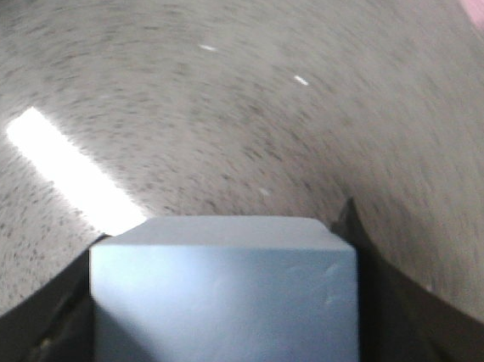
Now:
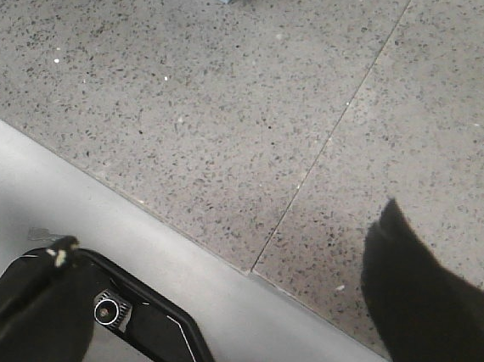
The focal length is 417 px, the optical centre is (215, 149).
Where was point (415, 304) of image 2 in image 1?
on the gripper
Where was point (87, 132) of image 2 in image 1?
out of view
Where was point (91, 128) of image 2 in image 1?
out of view
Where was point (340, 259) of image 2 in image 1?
out of view
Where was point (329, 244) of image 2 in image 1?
out of view
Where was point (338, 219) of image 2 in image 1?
out of view
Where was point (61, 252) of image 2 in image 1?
on the gripper
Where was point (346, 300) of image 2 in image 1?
out of view
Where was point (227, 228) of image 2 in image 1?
out of view
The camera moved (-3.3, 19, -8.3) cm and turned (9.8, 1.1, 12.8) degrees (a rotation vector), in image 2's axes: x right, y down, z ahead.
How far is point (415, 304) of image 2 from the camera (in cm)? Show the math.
Same point in image 1: it moves with the camera, so can't triangulate
Estimated depth ≈ 8.3 cm
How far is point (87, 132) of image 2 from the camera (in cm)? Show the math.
Same point in image 1: out of view, so can't triangulate
Estimated depth ≈ 26.2 cm
